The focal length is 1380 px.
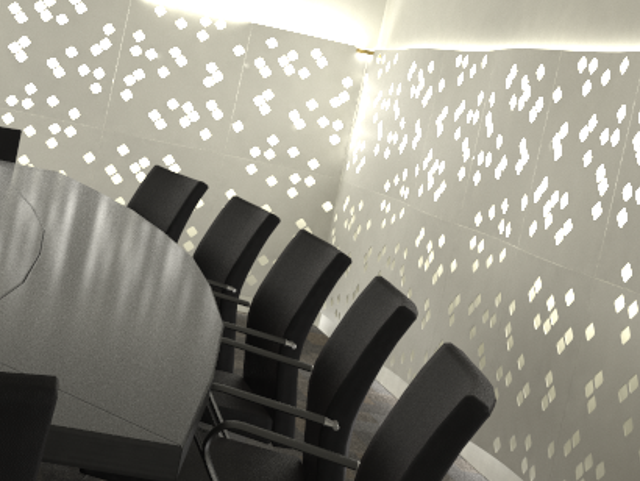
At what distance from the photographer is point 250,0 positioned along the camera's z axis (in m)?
6.73

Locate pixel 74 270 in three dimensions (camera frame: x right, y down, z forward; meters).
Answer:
(-0.46, 0.06, 2.59)

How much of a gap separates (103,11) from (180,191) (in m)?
2.24

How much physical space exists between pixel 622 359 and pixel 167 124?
11.0 ft

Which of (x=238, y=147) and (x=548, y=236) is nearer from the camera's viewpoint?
(x=548, y=236)

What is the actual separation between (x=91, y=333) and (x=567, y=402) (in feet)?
7.28

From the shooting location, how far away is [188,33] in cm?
656

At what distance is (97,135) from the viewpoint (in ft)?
21.4

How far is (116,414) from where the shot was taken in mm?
1583

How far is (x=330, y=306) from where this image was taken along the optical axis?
664 centimetres

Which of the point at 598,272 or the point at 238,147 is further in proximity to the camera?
the point at 238,147

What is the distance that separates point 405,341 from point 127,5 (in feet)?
7.18

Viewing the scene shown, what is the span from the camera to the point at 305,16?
6.80m

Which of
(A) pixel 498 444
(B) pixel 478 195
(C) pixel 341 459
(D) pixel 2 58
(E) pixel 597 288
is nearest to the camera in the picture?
(C) pixel 341 459

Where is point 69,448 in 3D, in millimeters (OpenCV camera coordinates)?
(-267, 222, 1483)

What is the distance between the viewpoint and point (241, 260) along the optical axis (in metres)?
3.69

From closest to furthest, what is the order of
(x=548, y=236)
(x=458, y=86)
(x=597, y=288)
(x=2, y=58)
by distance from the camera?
(x=597, y=288)
(x=548, y=236)
(x=458, y=86)
(x=2, y=58)

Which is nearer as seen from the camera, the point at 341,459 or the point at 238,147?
the point at 341,459

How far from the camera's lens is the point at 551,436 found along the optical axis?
4.03 m

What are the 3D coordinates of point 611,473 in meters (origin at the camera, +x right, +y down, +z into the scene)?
(0.74, 0.59, 3.63)

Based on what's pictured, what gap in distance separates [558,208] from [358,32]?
112 inches

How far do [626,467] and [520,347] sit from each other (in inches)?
32.6

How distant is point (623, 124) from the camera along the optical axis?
12.9 feet
